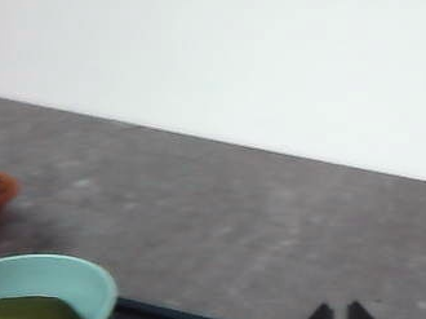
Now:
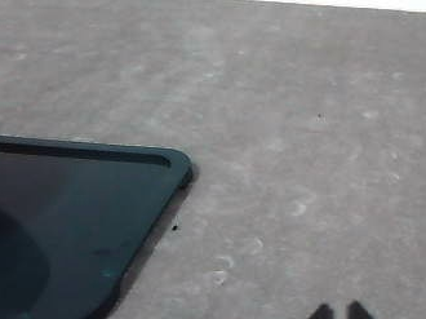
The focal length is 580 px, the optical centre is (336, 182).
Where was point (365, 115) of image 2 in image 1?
[420, 305]
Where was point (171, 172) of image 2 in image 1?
out of view
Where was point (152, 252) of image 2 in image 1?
out of view
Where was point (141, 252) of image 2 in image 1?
out of view
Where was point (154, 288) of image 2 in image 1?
out of view
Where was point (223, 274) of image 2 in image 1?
out of view
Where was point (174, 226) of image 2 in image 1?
out of view
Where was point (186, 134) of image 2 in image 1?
[260, 308]
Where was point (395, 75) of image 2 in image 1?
out of view
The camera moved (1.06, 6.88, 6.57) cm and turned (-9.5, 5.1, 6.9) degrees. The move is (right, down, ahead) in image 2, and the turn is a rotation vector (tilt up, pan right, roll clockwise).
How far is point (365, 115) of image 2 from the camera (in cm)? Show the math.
In image 1: (420, 305)
Lens distortion: small
Corrected for the turn = (420, 305) rotated by (9.5, -5.1, -6.9) degrees = (375, 199)
Disparity in y = 199 - 115 = 84 px
Pixels from centre = 199 - 182 = 17 px
Depth = (focal length * move down - pixels from centre * move ahead) / disparity = (580 * 6.88 - 17 * 6.57) / 84 = (3990.4 - 111.69) / 84 = 3878.71 / 84 = 46.2 cm
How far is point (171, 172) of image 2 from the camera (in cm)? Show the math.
In image 1: out of view, so can't triangulate
Depth ≈ 37.3 cm
